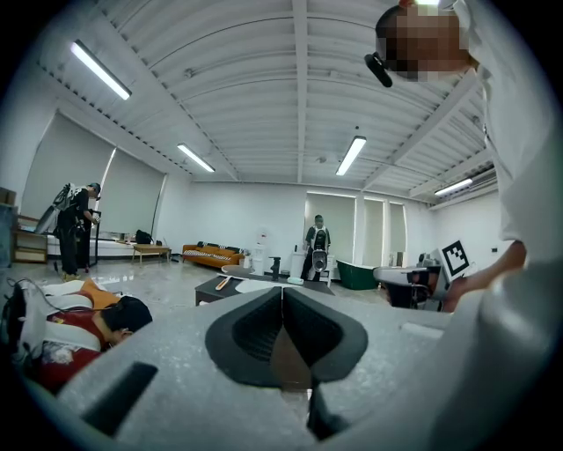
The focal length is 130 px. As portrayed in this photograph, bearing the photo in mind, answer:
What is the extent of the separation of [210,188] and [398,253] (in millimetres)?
6708

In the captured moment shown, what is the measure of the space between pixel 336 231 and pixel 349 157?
2.242 m

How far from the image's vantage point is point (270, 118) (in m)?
1.784

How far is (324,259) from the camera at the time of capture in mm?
2646

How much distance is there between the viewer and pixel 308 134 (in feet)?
6.763

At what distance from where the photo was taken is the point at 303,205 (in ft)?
12.479

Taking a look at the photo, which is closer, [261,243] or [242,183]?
[261,243]

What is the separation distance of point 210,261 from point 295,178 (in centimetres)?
325.9

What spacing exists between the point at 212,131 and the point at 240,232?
106.09 inches

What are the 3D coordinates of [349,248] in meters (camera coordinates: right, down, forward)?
(2.014, 0.782, 3.656)

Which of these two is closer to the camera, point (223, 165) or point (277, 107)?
point (277, 107)

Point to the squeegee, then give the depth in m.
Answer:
(222, 283), 0.746 m

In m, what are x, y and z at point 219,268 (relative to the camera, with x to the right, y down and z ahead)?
(-1.775, 1.307, 3.489)

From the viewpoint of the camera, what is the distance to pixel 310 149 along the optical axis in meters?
2.472

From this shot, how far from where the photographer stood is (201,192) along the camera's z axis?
418.9cm

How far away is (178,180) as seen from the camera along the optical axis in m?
3.671

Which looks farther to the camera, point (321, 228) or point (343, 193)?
point (343, 193)

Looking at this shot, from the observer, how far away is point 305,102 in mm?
1306
